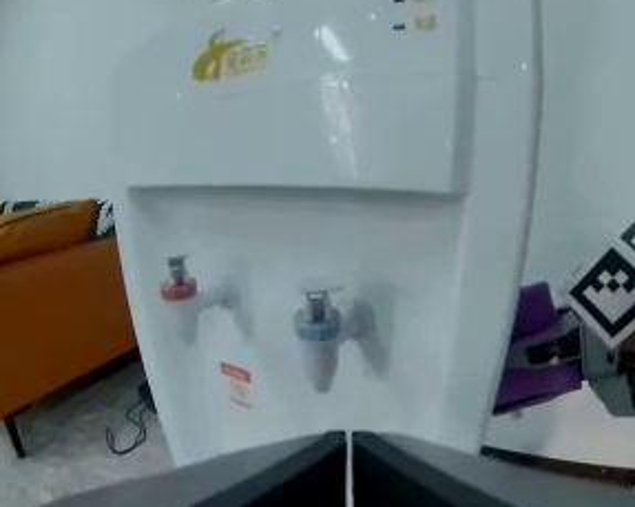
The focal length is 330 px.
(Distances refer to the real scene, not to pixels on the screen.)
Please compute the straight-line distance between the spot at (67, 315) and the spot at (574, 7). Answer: about 1.446 m
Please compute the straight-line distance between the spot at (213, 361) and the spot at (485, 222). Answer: about 0.256 m
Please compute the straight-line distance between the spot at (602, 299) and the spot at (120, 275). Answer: about 1.221 m
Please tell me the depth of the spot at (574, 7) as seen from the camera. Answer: about 0.428 m
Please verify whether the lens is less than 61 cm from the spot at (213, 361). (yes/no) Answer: yes
